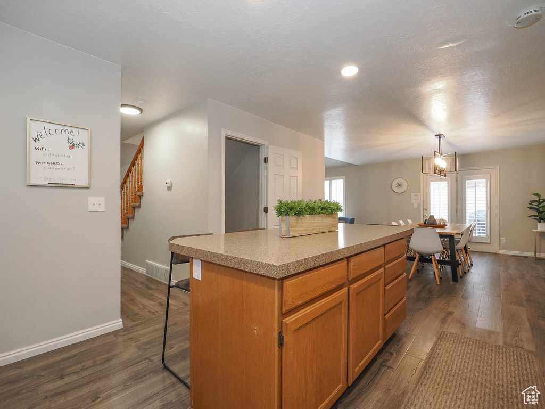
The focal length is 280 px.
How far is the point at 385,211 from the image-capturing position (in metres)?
8.23

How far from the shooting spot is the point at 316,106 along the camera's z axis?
11.9ft

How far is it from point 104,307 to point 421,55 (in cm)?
353

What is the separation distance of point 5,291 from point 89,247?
0.57 meters

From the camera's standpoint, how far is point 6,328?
6.38ft

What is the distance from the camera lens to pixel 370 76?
9.14ft

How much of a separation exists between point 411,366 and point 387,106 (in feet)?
9.86

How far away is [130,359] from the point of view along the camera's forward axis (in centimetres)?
198

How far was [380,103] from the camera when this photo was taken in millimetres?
3494

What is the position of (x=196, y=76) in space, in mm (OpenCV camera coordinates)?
(-768, -1291, 2789)

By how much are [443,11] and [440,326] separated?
2.54 m

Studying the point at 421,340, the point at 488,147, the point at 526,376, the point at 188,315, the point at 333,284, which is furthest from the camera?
the point at 488,147

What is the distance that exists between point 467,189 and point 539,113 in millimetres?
3251

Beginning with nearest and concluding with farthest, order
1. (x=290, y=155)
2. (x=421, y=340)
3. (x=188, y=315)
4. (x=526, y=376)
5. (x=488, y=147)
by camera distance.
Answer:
1. (x=526, y=376)
2. (x=421, y=340)
3. (x=188, y=315)
4. (x=290, y=155)
5. (x=488, y=147)

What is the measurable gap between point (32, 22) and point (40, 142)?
0.84m

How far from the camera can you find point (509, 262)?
5.39 m

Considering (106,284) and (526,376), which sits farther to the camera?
(106,284)

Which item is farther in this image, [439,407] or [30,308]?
[30,308]

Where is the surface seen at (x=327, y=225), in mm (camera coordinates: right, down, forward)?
(415, 158, 2076)

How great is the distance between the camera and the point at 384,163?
8242 millimetres

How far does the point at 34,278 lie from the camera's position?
2.07 m

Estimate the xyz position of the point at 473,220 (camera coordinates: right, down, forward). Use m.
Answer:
(4.91, 0.38, 6.71)

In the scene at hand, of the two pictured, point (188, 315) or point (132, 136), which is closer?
point (188, 315)
